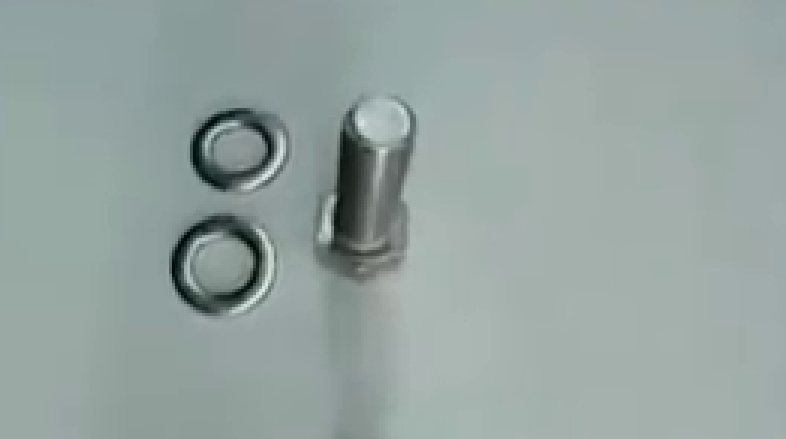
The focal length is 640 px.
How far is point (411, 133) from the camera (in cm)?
16.1
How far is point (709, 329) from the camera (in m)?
0.212
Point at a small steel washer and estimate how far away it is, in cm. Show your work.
Pixel: (245, 121)
Endpoints: (191, 151), (287, 151)
Span in the image = 287 - 191 = 96 px
Real span ~ 3.6 cm
Depth = focal length * real span / span in the image = 640 * 3.6 / 96 = 24.0 cm
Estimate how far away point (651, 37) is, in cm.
28.3
